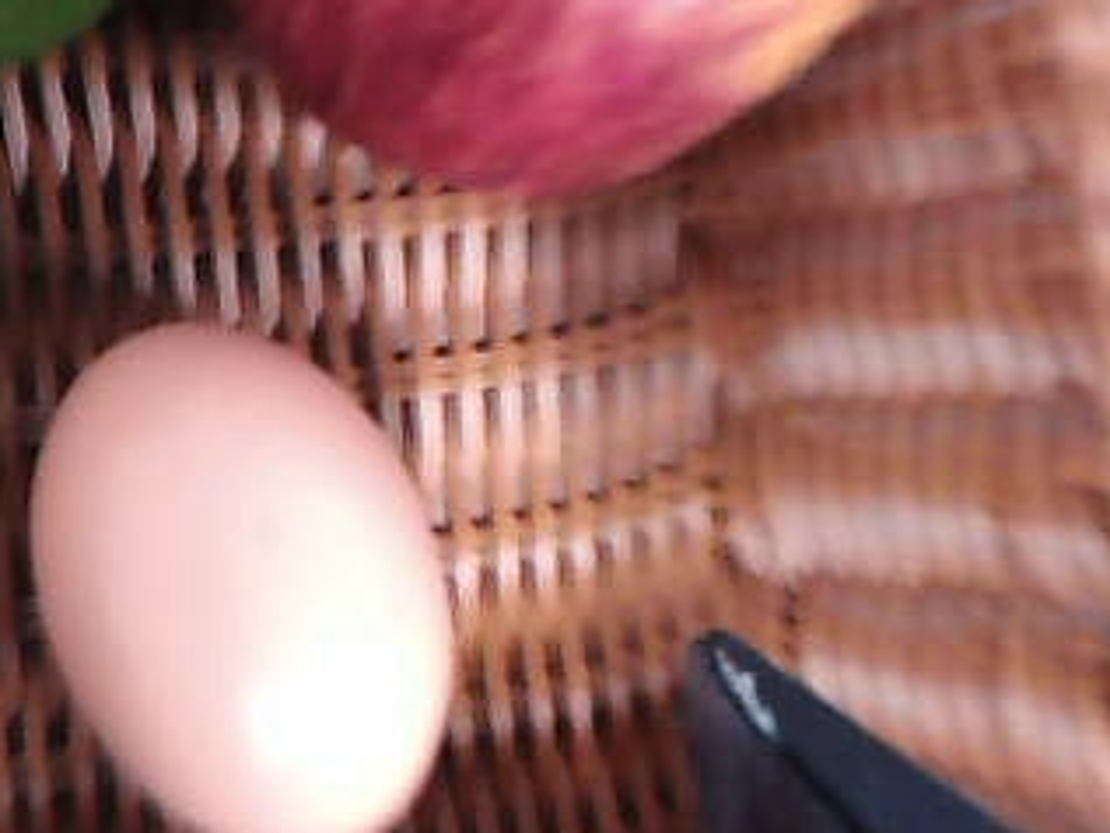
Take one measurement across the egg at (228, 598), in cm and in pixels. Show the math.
True size ≈ 4.3 cm
Edges: (54, 648), (431, 540)
Size in pixels = sqrt((431 - 54)^2 + (648 - 540)^2) = 392 px
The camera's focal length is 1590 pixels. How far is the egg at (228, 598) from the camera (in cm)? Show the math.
Distance from the camera = focal length * true size / size in pixels = 1590 * 4.3 / 392 = 17.4 cm
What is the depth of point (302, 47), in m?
0.157
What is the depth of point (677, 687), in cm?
21.1
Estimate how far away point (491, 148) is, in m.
0.157
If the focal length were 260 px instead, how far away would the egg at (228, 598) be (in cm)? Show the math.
Distance from the camera = focal length * true size / size in pixels = 260 * 4.3 / 392 = 2.9 cm
